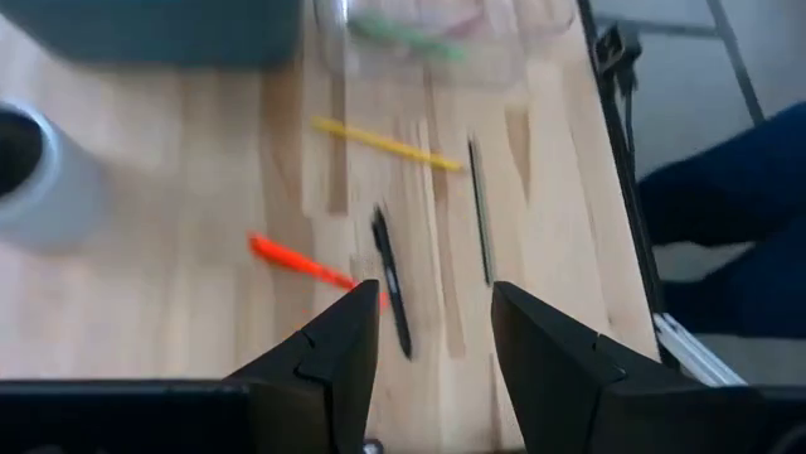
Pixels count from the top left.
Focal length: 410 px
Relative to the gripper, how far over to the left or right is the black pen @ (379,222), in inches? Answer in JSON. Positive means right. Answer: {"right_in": -1.4}
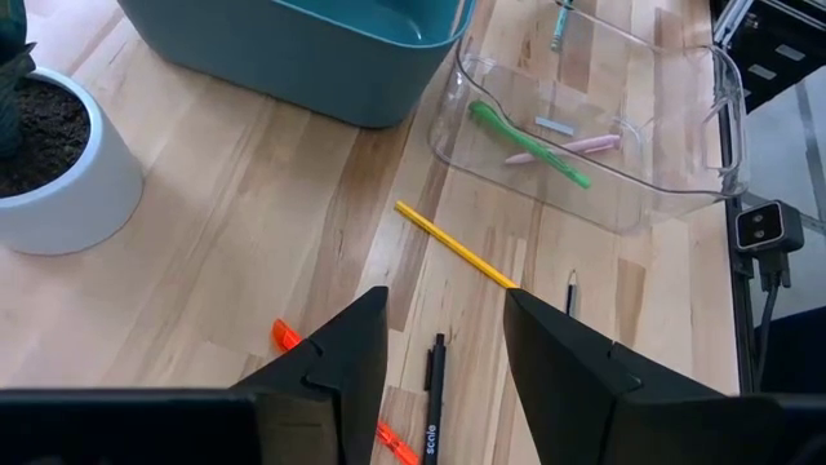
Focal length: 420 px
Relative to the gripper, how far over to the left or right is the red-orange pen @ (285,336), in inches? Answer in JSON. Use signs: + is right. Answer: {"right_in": -4.0}
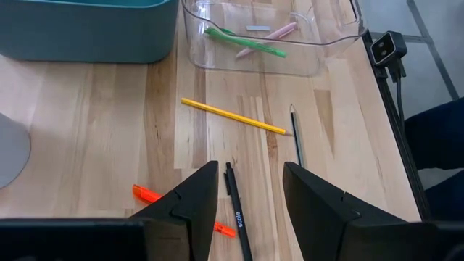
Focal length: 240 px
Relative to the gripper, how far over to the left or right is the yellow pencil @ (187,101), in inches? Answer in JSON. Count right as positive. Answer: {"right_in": -3.1}
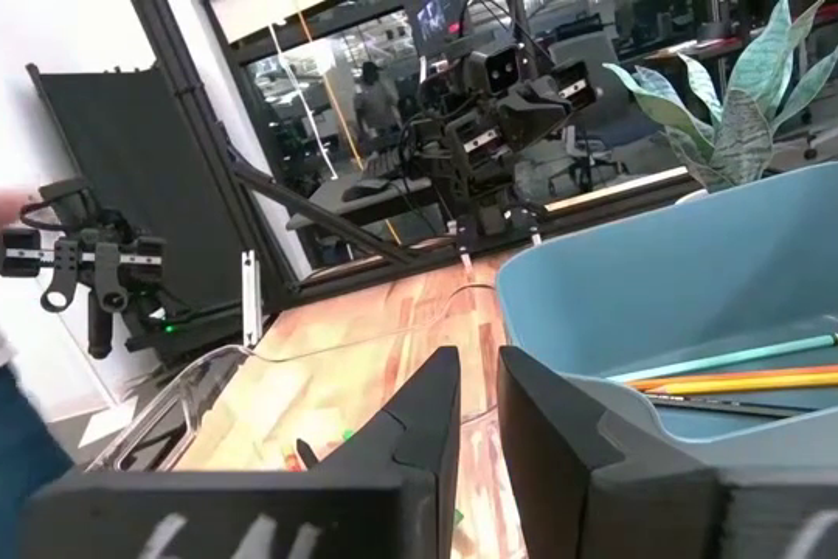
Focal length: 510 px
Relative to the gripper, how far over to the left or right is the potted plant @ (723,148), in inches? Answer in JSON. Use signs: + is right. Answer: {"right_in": 9.5}
